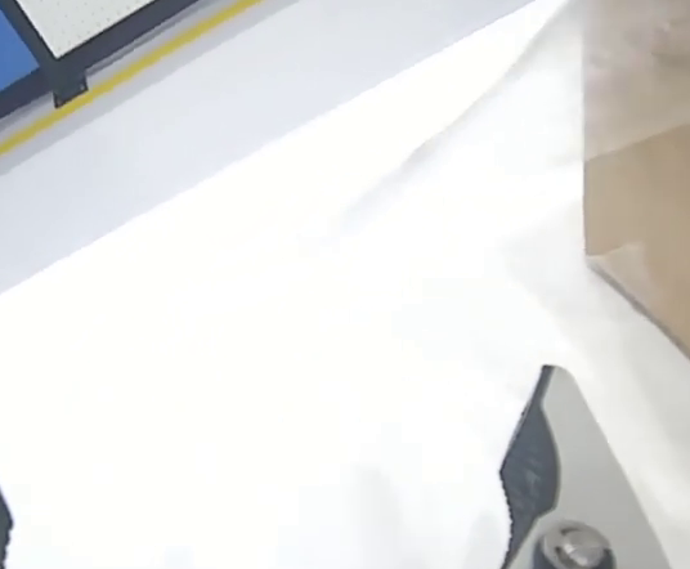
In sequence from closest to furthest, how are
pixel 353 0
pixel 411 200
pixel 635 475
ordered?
pixel 635 475
pixel 411 200
pixel 353 0

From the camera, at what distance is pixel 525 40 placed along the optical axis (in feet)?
1.202

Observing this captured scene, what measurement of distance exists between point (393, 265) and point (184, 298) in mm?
108

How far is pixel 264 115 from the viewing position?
5.437ft

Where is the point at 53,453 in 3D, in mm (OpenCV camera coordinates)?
(-139, 81, 273)

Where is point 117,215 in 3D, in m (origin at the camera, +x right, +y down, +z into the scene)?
(-0.586, -0.185, 1.556)

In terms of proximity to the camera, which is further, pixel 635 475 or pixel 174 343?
pixel 174 343

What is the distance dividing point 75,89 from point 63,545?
7.360 feet

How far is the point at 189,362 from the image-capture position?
287 millimetres

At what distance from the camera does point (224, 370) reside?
279 mm

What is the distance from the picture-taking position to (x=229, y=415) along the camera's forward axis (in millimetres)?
262

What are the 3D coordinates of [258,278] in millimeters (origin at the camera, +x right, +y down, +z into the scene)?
(-43, -3, 311)

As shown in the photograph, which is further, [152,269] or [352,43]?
[352,43]

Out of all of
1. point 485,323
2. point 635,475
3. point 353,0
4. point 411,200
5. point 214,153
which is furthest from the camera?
point 353,0

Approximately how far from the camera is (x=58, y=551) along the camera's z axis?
0.780 feet

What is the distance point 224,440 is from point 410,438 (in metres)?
0.077

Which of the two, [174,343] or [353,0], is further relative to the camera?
[353,0]

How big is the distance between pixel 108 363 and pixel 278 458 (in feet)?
0.379

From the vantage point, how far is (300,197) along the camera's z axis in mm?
342

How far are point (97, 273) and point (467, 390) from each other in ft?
0.742

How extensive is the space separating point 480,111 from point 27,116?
2.261 metres

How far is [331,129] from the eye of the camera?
0.374 metres

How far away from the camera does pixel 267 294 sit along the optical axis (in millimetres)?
302
